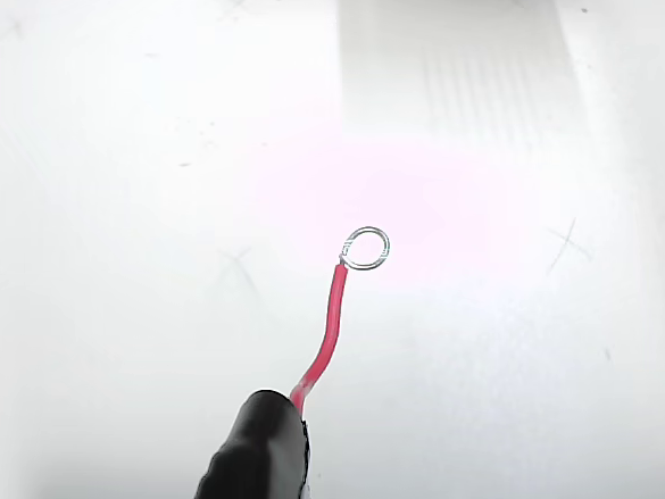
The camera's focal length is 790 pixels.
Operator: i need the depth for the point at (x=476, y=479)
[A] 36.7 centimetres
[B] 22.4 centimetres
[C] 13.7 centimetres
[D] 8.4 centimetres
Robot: B
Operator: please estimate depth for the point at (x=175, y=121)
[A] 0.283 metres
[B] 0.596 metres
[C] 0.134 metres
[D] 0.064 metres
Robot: A
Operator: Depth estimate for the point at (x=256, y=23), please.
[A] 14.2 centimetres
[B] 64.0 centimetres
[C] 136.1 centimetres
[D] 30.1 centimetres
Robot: D
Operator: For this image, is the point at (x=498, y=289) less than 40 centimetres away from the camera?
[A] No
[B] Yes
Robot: B
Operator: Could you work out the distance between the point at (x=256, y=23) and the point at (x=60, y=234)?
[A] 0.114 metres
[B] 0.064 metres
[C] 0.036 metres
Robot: A
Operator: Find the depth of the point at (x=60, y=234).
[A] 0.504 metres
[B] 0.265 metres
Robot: B
